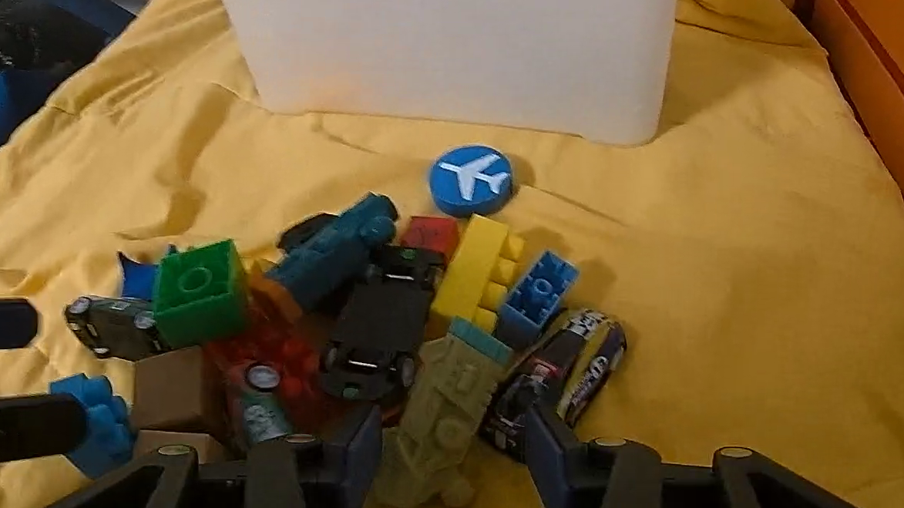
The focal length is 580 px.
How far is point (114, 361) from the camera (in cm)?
21.9
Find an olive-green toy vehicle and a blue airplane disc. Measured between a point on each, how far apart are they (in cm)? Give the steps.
Olive-green toy vehicle: pixel (441, 418), depth ~ 16.7 cm
Blue airplane disc: pixel (471, 178), depth ~ 25.9 cm
Gap across the image ~ 8.8 cm
Depth gap = 25.9 - 16.7 = 9.2 cm
Straight-line distance = sqrt(gap across the image**2 + depth gap**2) = sqrt(8.8**2 + 9.2**2) = 12.7 cm
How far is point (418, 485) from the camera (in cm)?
16.3
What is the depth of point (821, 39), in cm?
36.6
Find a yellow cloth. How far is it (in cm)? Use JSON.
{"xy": [730, 302], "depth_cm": 20.4}
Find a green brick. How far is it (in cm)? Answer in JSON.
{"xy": [199, 291], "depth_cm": 18.6}
